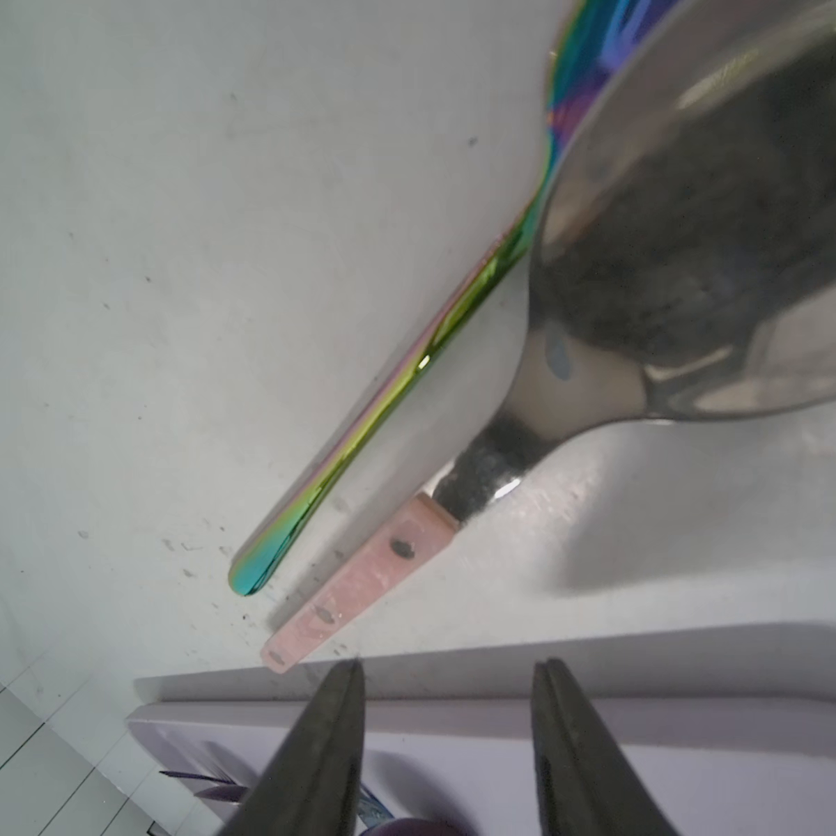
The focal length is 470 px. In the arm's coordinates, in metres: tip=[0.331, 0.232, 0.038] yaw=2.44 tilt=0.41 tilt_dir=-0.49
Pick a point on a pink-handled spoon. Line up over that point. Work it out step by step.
Pink-handled spoon: pixel (740, 253)
Spot straight below the gripper: (495, 594)
Gap right in the image ≈ 0.030 m
Gap up in the image ≈ 0.079 m
Image right, in the arm's axes = (cos(yaw), sin(yaw)) = (cos(2.44), sin(2.44)) = (-0.764, 0.645)
Image up, in the arm's axes = (-sin(yaw), cos(yaw)) = (-0.645, -0.764)
Move = gap right · image right + gap up · image up = 0.030 · (-0.764, 0.645) + 0.079 · (-0.645, -0.764) = (-0.074, -0.041) m
New position = tip + move = (0.331, 0.232) + (-0.074, -0.041) = (0.257, 0.191) m
Distance to move = √((-0.074)² + (-0.041)²) = 0.085 m
Lined up before the move (within 0.02 m)? 0.085 ≥ 0.02, so no
